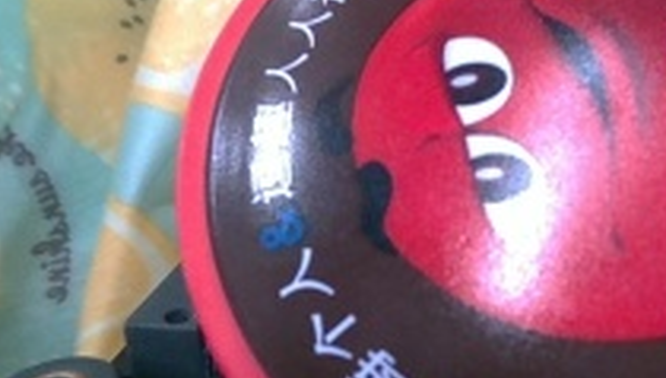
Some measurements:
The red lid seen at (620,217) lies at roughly 6.4 cm from the camera.
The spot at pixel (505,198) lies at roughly 6.7 cm from the camera.
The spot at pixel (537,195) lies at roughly 6.7 cm from the camera.
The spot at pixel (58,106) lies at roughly 11.8 cm from the camera.
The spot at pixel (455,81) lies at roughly 7.5 cm from the camera.
